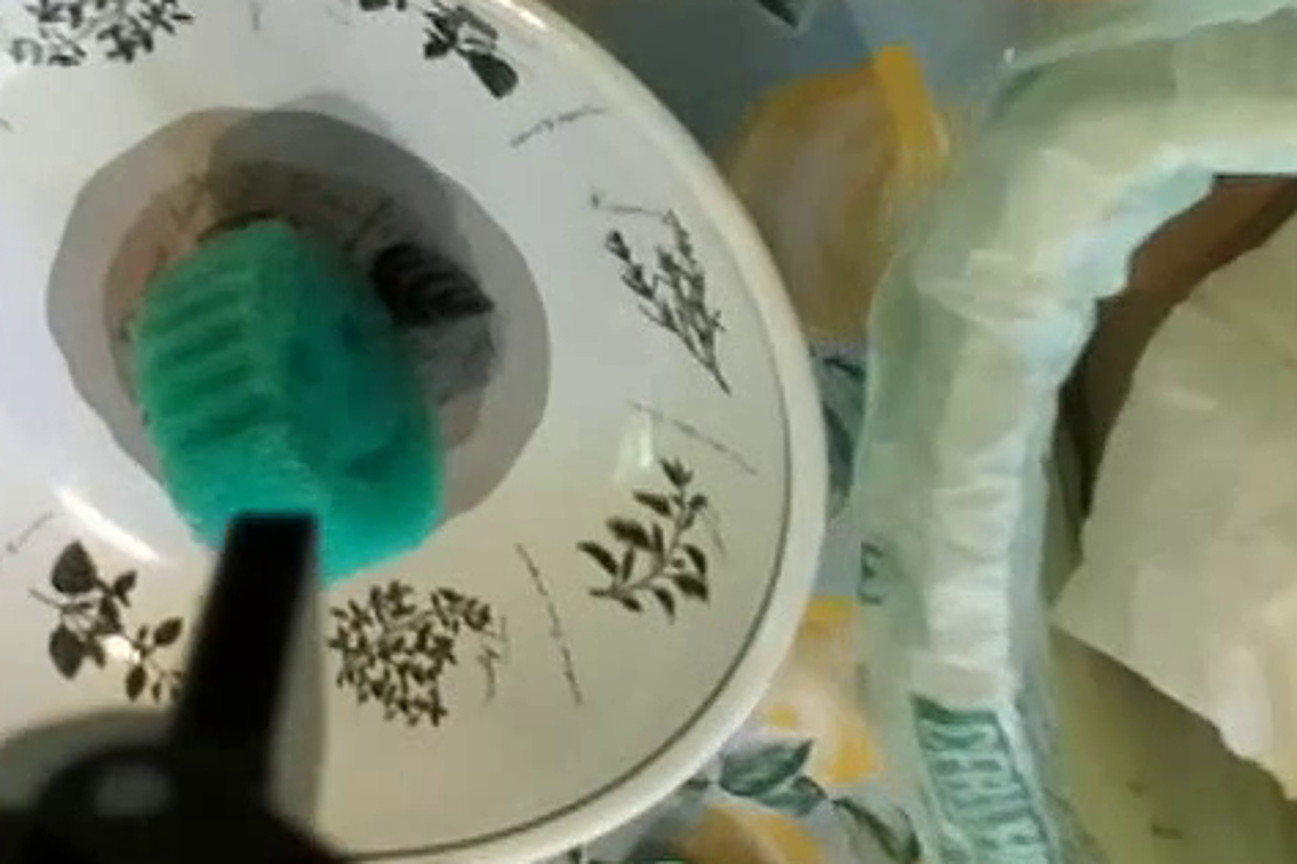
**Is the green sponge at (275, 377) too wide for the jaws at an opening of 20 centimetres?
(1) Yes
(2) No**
(2)

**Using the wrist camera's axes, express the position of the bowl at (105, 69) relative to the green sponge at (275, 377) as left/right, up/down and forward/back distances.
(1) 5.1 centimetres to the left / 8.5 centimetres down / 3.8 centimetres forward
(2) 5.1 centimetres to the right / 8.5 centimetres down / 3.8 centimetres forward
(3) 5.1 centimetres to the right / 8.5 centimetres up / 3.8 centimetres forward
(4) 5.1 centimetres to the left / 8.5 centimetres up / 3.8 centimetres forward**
(4)

